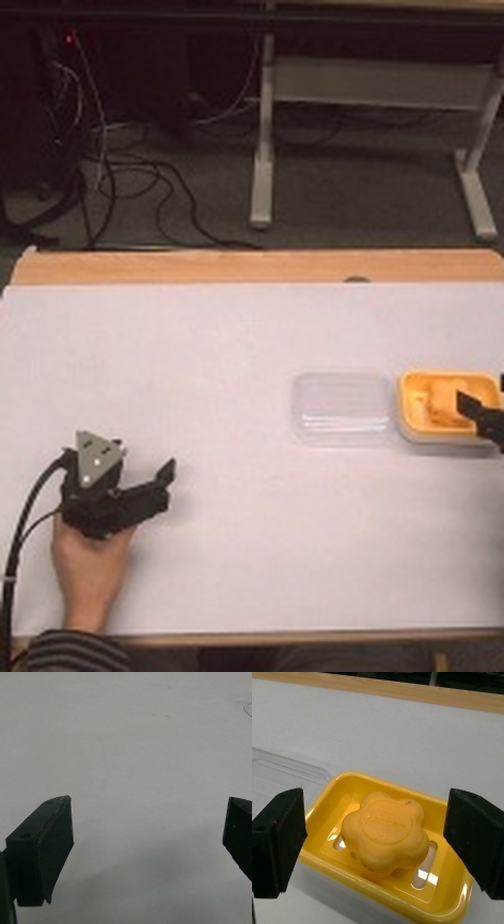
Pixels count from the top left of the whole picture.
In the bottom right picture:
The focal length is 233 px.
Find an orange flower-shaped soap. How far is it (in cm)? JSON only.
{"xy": [386, 831], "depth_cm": 16.0}
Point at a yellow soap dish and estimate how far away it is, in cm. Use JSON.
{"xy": [396, 880], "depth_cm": 17.5}
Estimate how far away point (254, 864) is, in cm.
7.0
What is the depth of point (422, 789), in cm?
24.0
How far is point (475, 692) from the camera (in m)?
0.375
